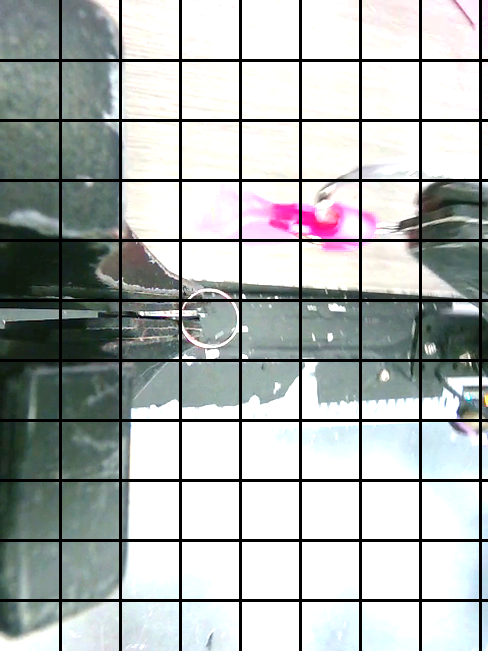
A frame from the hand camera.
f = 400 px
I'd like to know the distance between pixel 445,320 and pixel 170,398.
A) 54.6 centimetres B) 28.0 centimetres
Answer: B)
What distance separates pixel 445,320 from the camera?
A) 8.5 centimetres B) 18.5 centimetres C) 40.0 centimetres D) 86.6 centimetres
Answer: C)
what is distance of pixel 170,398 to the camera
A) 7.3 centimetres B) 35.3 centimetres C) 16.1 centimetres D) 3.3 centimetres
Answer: B)
